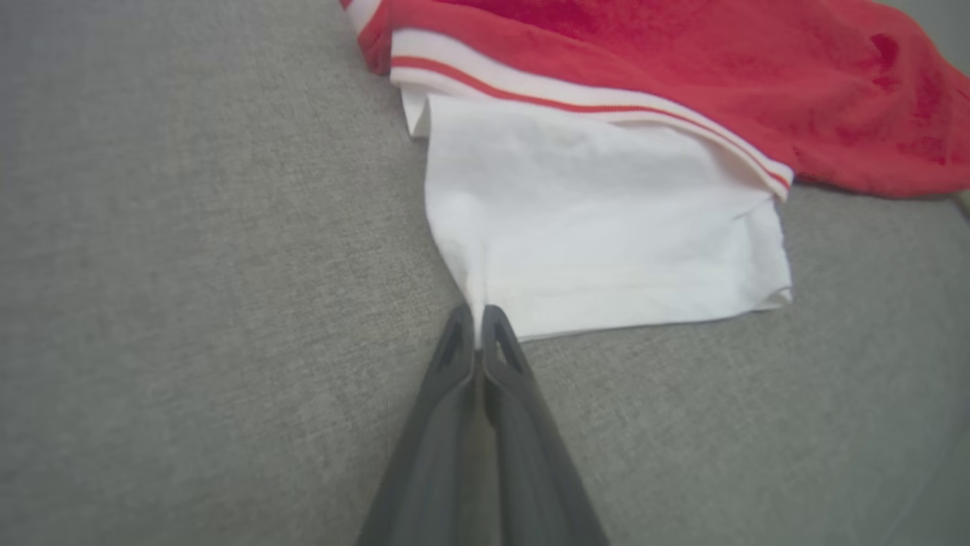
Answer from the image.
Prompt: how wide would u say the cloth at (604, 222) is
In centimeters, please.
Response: Maybe 6.6 cm.

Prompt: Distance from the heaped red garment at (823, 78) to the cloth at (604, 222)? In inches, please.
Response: Straight line: 6.7 in.

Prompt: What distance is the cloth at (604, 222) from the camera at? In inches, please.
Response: Estimated at 4.8 in.

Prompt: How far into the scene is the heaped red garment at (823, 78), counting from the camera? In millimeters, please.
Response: About 182 mm.

